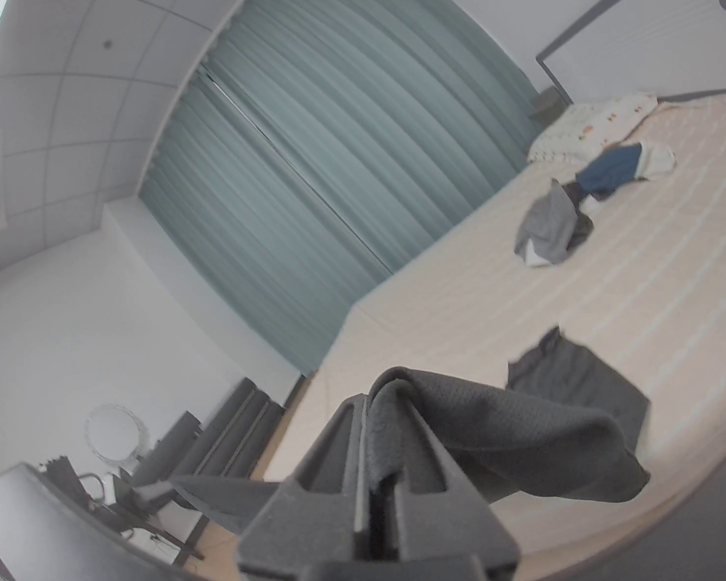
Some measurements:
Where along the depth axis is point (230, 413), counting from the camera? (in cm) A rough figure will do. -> 206 cm.
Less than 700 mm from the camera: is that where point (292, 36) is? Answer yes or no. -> No.
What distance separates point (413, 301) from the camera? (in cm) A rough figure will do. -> 111 cm.
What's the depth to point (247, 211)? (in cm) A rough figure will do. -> 205 cm.
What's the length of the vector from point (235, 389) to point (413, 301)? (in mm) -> 2049 mm.
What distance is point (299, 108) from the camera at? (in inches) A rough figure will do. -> 62 in.
